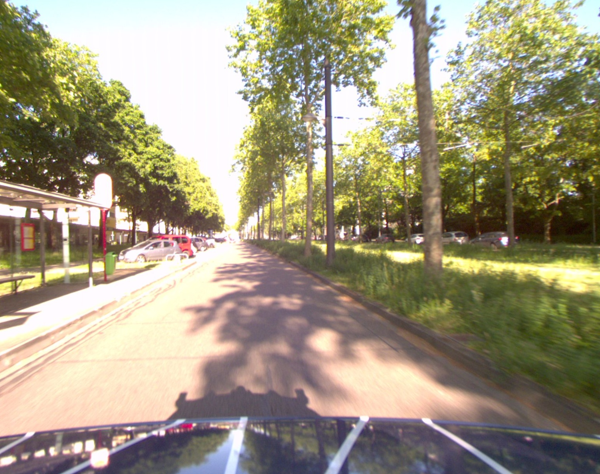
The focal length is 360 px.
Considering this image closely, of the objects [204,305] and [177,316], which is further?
[204,305]

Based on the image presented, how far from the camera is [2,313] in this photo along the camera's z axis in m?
6.51

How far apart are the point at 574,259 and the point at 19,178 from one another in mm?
27962

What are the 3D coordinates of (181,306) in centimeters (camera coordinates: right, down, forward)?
(-303, 175, 851)

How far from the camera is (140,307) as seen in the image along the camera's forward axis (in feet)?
27.7

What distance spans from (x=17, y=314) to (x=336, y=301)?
7084 mm

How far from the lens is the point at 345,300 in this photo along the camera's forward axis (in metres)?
8.84

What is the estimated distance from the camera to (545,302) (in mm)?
6586

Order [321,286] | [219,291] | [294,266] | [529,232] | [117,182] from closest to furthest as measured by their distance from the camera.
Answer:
[219,291], [321,286], [294,266], [117,182], [529,232]

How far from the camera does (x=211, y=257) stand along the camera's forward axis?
2868 centimetres

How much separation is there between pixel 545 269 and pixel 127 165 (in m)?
23.3

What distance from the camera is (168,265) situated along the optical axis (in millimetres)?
17687

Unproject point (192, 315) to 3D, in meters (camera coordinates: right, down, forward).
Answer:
(-2.42, 1.72, 7.52)

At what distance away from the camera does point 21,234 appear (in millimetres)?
8439

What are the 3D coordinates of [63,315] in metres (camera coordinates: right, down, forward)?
(-4.92, 1.61, 6.63)

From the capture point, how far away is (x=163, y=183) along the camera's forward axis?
100.0 feet

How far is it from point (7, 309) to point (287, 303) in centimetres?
633

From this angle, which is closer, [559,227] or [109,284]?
[109,284]

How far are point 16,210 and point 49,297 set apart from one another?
2417 mm

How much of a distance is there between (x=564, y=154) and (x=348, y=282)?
27187 mm

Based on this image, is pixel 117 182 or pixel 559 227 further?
pixel 559 227

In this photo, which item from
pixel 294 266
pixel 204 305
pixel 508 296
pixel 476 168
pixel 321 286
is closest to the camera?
pixel 508 296

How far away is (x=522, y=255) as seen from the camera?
1855 cm
